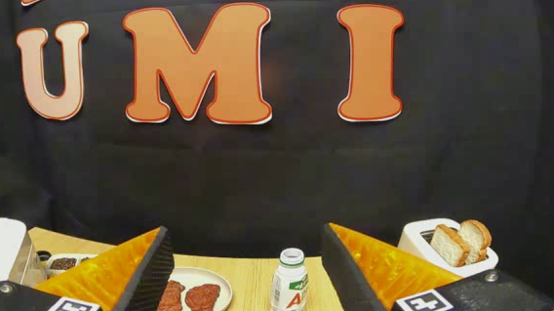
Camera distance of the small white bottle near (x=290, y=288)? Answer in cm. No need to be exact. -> 45 cm
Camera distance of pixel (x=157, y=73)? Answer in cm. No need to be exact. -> 67 cm
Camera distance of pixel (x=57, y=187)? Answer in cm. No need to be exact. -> 75 cm
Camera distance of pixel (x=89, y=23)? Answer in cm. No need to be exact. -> 62 cm
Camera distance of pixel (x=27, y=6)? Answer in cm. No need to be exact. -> 59 cm
